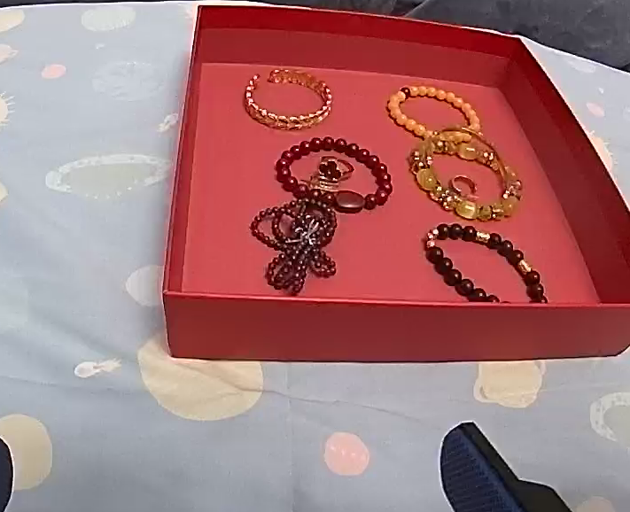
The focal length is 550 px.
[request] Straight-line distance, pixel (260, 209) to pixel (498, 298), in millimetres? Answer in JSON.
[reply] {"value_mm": 135}
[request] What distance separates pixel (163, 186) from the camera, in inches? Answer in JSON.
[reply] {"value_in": 11.5}
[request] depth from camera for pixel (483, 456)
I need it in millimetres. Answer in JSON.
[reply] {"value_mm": 102}
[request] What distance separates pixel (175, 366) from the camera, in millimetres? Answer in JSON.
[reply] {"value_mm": 226}
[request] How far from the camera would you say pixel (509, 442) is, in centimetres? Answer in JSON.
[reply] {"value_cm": 22.9}
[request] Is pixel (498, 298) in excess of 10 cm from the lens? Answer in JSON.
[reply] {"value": true}
